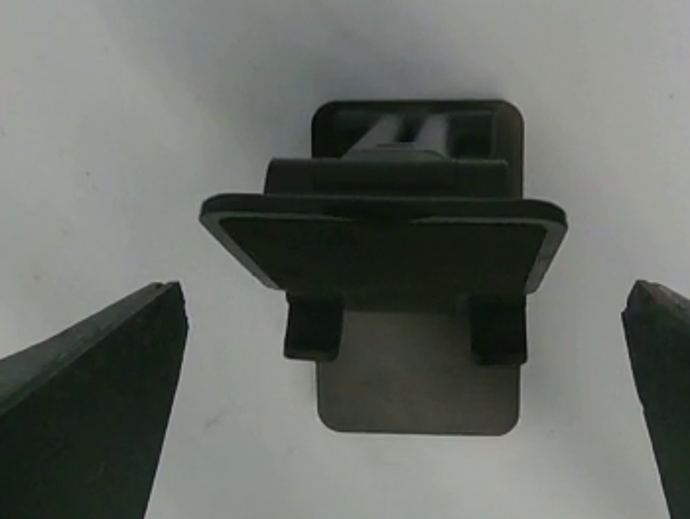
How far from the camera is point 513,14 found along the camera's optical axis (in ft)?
0.801

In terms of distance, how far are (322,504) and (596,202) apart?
0.146m

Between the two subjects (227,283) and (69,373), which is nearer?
(69,373)

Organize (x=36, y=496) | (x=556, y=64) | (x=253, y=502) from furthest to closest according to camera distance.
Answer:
1. (x=253, y=502)
2. (x=556, y=64)
3. (x=36, y=496)

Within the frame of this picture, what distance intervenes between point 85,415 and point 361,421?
171mm

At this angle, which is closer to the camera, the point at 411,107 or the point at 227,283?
the point at 411,107

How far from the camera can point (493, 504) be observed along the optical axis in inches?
10.94

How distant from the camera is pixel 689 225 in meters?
0.248

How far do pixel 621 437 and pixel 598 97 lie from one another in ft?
0.387

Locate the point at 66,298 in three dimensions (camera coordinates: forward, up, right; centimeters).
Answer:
(28.8, -1.4, -10.0)

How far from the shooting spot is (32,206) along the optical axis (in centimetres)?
28.3

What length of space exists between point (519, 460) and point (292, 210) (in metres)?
0.173

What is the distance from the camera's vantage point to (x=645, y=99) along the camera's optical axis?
24.2 centimetres

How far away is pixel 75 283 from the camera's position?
0.937 feet

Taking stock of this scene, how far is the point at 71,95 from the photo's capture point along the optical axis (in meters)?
0.273

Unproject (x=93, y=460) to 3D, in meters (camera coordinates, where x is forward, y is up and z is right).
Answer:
(0.113, -0.028, -0.035)

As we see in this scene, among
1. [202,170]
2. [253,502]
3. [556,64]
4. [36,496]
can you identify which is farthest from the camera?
[253,502]

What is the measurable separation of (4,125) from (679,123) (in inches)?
9.12

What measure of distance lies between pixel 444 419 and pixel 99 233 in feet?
0.452

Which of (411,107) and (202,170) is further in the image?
(202,170)

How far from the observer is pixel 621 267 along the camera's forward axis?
254mm

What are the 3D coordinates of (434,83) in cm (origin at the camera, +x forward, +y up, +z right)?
(25.2, 5.8, 3.0)

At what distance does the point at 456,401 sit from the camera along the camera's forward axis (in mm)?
265
